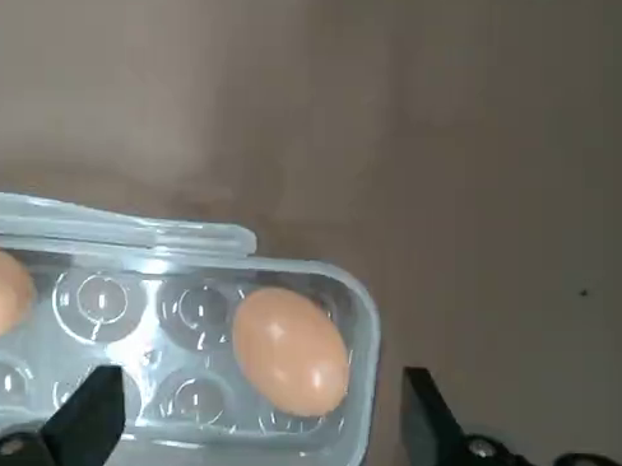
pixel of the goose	goose not found
the point at [432, 31] to the end egg near [289, 350] straight line	5.7 inches
